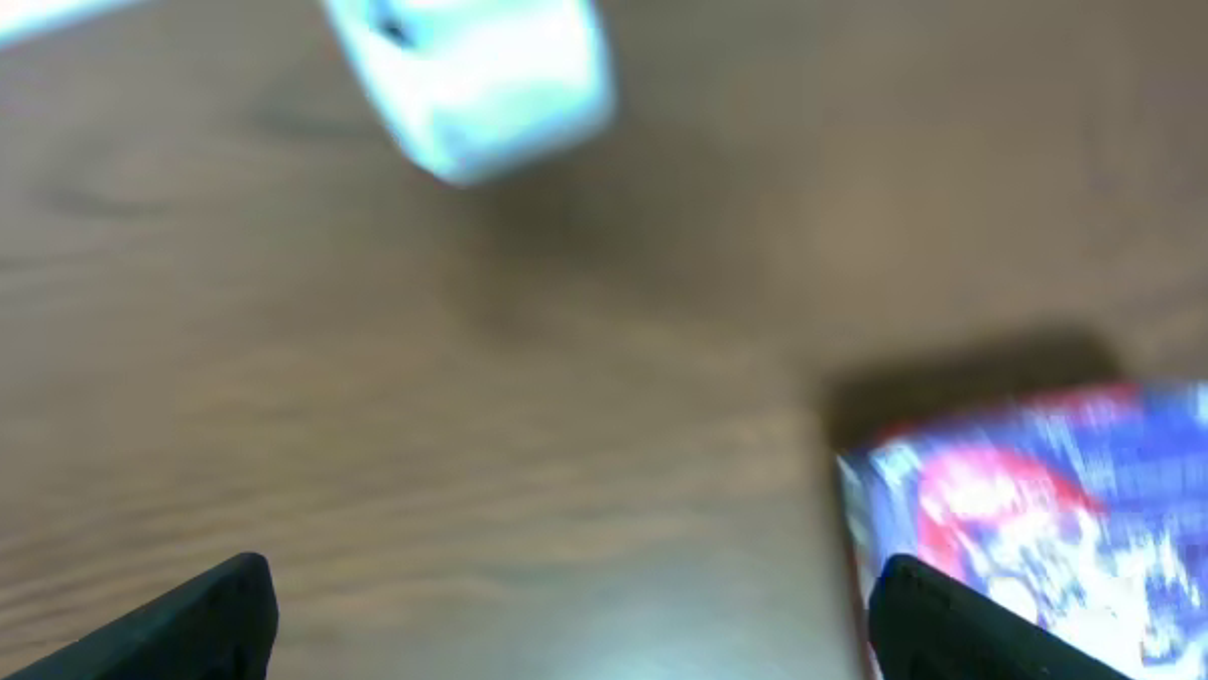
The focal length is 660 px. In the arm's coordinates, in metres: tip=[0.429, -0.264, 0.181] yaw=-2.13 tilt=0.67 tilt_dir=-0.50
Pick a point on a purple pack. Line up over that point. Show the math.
Purple pack: pixel (1039, 493)
Spot straight below the gripper: (584, 533)
Gap right in the picture ~ 0.144 m
Gap up in the picture ~ 0.016 m
Picture right, in the arm's axes = (cos(yaw), sin(yaw)) = (cos(-2.13), sin(-2.13)) = (-0.531, -0.848)
Picture up, in the arm's axes = (-sin(yaw), cos(yaw)) = (0.848, -0.531)
Move = gap right * picture right + gap up * picture up = 0.144 * (-0.531, -0.848) + 0.016 * (0.848, -0.531) = (-0.063, -0.131) m
New position = tip + move = (0.429, -0.264) + (-0.063, -0.131) = (0.366, -0.395) m
Distance to move = sqrt((-0.063)**2 + (-0.131)**2) = 0.145 m
Lined up to begin with (within 0.02 m)? 0.145 >= 0.02, so no
